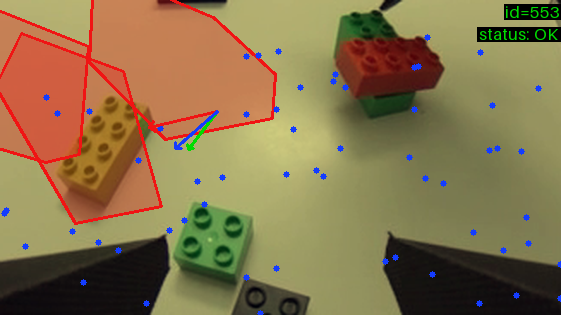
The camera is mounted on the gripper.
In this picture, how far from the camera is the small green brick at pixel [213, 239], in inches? Approximately 7.1 inches.
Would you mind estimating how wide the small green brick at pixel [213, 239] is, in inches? I'd say 1.3 inches.
